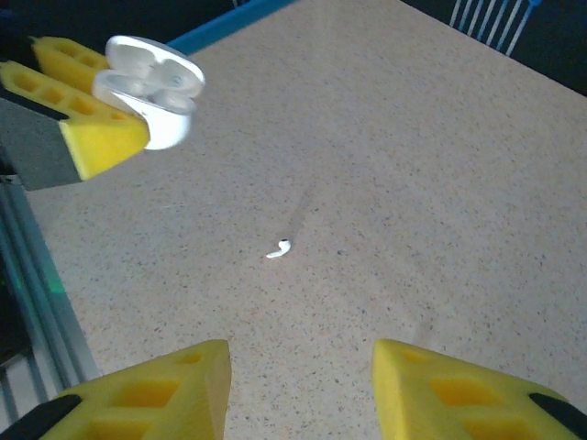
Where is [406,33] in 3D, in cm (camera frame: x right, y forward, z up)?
(19.0, 60.6, 32.4)

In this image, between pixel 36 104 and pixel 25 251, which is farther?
pixel 25 251

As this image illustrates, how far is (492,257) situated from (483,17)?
0.40 m

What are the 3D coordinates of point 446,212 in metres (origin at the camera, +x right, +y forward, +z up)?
(0.180, 0.426, 0.014)

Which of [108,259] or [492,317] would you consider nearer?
[492,317]

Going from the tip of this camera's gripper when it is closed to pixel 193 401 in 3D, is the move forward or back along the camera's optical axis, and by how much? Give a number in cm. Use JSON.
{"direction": "back", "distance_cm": 2.8}

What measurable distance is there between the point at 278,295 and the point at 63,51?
0.29 m

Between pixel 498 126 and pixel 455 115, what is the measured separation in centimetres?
5.8

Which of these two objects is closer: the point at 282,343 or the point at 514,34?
the point at 282,343

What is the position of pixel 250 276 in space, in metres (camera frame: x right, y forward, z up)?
(-0.050, 0.408, -0.060)

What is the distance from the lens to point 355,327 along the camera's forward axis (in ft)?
1.21

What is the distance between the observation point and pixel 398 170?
1.522 ft

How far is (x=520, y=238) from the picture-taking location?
401 mm

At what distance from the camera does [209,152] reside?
20.04 inches

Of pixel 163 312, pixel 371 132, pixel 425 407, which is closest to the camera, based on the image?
pixel 425 407

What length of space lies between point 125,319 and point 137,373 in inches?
14.49

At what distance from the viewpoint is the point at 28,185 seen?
18.2 centimetres

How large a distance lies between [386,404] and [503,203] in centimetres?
41.9

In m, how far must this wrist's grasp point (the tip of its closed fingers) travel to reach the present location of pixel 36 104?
0.15

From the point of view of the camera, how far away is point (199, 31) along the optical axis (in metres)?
0.68

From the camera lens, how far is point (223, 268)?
16.41 inches

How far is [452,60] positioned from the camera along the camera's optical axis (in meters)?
0.56

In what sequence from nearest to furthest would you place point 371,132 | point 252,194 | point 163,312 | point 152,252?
point 163,312 → point 152,252 → point 252,194 → point 371,132

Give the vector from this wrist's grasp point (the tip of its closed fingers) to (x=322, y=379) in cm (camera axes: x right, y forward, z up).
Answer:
(2.5, 25.4, -11.6)

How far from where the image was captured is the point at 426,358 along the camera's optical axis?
0.252 feet

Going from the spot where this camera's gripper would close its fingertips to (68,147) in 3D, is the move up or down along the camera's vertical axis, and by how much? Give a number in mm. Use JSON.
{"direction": "up", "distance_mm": 70}

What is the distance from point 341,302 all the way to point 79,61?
307 millimetres
